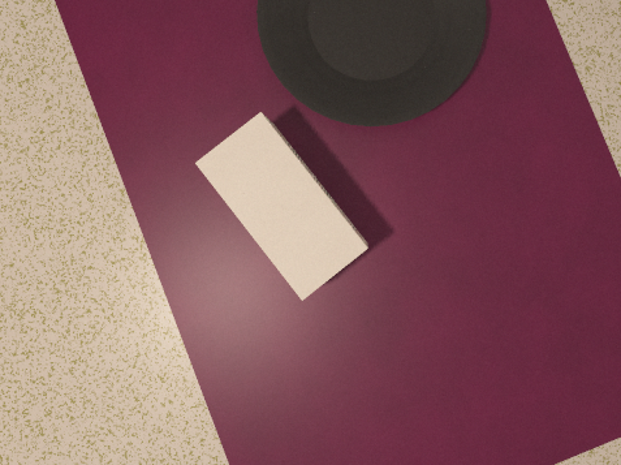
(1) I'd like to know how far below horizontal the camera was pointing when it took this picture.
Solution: 85°
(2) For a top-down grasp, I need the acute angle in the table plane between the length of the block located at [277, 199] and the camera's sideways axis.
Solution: 52°
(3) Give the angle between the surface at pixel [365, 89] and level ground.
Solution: 23°
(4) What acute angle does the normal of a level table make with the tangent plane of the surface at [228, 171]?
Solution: 90°
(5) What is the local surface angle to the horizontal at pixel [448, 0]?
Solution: 22°
